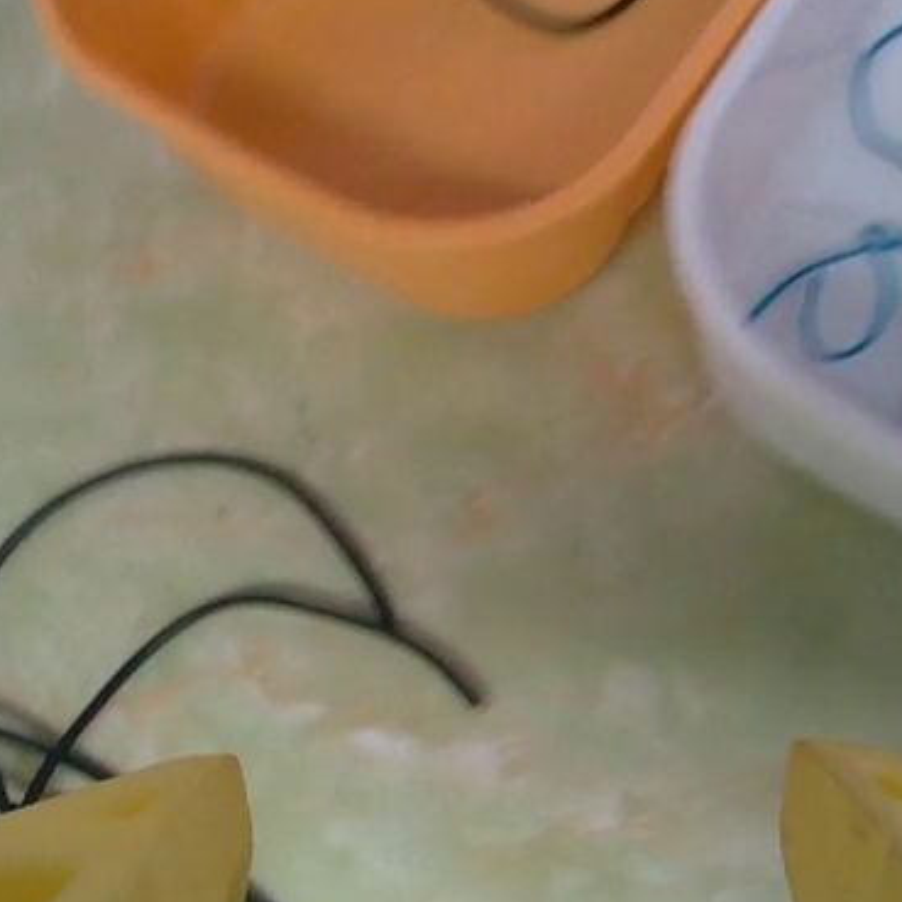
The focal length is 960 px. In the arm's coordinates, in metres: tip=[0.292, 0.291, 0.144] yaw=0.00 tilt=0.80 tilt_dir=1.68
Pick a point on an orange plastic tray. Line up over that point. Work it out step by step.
Orange plastic tray: at (468, 152)
Spot straight below the gripper: (585, 784)
Offset right in the picture ~ -0.024 m
Offset up in the picture ~ 0.167 m
Picture right, in the arm's axes = (cos(yaw), sin(yaw)) = (cos(0.00), sin(0.00)) = (1.000, 0.000)
Picture up, in the arm's axes = (-sin(yaw), cos(yaw)) = (0.000, 1.000)
Move = offset right * picture right + offset up * picture up = -0.024 * (1.000, 0.000) + 0.167 * (0.000, 1.000) = (-0.024, 0.167) m
Target = tip + move = (0.292, 0.291) + (-0.024, 0.167) = (0.268, 0.458) m
Distance to move = sqrt((-0.024)**2 + 0.167**2) = 0.169 m
Lined up before moving (within 0.02 m)? 0.169 >= 0.02, so no
